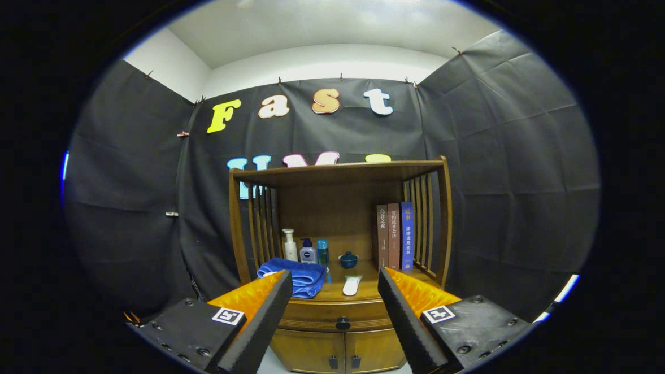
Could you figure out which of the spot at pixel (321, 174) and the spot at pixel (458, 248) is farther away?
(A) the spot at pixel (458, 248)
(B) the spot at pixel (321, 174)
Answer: (A)
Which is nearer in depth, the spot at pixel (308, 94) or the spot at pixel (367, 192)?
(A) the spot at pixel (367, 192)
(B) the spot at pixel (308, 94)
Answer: (A)
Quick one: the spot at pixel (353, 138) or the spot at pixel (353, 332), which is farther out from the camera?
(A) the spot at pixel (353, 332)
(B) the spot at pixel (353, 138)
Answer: (B)
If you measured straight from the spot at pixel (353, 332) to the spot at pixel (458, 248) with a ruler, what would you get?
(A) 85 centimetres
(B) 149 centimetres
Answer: (A)
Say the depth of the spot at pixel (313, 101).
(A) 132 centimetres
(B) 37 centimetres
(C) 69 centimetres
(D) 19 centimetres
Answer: (A)
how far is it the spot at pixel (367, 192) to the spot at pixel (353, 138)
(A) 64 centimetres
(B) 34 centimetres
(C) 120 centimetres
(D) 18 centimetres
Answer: (A)
